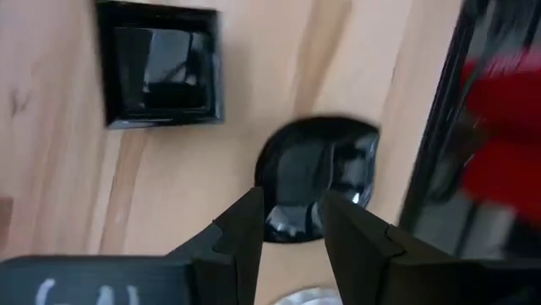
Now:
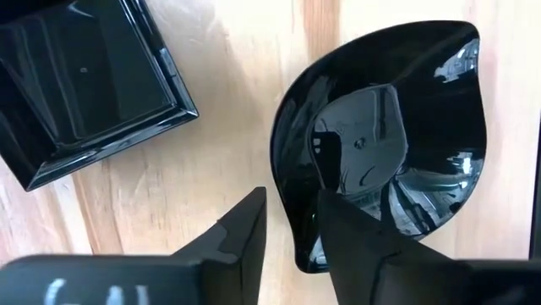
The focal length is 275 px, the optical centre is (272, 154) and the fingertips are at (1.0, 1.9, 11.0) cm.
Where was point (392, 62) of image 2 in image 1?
[336, 135]
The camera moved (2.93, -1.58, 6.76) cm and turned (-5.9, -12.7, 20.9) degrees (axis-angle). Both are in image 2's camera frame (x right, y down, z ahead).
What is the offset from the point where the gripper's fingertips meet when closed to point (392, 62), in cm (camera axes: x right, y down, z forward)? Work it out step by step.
Match in image 1: (336, 135)
Lens distortion: small, but the parallax is too slight for a reliable depth
Depth by eye ≈ 11.0 cm
Right of the camera = (x - centre x) × depth / focal length = (392 - 272) × 11.0 / 275 = 4.8 cm
Down from the camera = (y - centre y) × depth / focal length = (62 - 154) × 11.0 / 275 = -3.7 cm
From the fingertips = (right, down, depth) - fingertips = (4.8, -3.7, 11.0) - (1.0, 1.9, 11.0) = (3.8, -5.6, 0.0) cm
Between the fingers? no
